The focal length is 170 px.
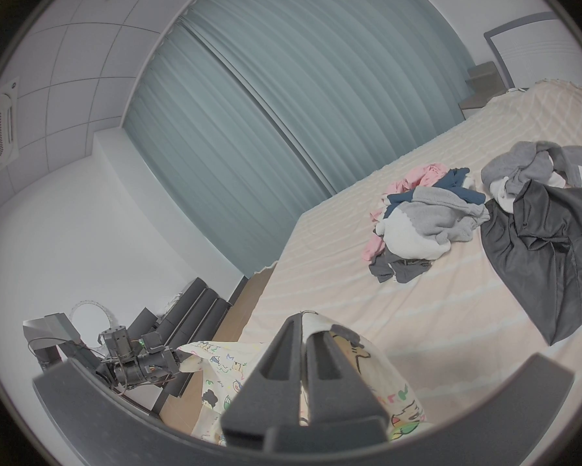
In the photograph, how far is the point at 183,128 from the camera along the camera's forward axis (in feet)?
4.561

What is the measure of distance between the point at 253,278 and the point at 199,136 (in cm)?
182.5

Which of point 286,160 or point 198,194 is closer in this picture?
point 286,160

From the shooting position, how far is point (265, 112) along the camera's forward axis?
1.185 m

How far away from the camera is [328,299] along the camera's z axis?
0.458 meters

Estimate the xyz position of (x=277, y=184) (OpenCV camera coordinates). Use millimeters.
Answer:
(-129, -446, 1520)

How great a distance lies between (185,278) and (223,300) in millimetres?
601

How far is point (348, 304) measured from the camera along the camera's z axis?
394 mm

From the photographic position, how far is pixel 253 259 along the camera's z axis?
2.130m

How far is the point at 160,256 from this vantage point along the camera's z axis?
181.9 cm

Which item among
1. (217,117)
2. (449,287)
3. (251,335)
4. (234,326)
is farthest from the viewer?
(234,326)

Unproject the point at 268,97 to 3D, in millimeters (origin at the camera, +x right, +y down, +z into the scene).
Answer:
(-188, -1068, 1101)

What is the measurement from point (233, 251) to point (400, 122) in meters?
2.214

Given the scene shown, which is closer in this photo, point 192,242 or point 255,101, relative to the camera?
point 255,101

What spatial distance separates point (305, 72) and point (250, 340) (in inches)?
64.83

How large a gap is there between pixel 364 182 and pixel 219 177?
1.385 meters

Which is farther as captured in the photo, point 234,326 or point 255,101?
point 234,326

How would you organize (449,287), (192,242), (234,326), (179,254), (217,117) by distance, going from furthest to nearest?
(192,242) → (179,254) → (234,326) → (217,117) → (449,287)

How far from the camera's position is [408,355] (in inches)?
8.22

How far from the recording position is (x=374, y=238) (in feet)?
1.542

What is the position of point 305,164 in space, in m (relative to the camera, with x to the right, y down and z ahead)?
(0.122, -0.575, 1.356)

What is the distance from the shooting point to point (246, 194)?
1664mm

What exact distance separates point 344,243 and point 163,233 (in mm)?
1974
